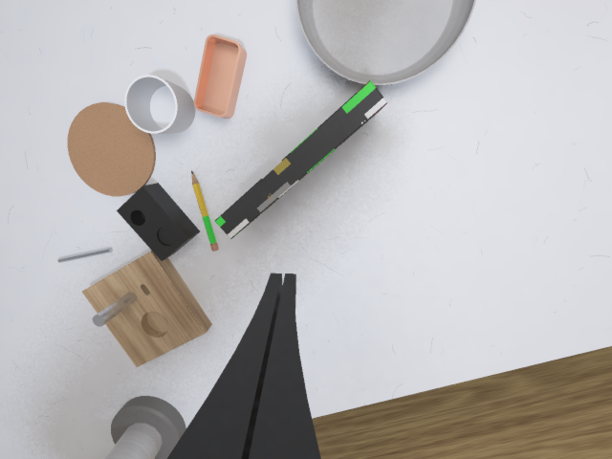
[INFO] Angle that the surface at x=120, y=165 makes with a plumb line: 90°
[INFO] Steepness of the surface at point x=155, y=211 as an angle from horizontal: 1°
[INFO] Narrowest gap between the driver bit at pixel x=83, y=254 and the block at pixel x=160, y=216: 55 millimetres
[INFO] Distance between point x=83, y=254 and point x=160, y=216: 123 millimetres
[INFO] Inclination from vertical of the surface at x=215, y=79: 90°
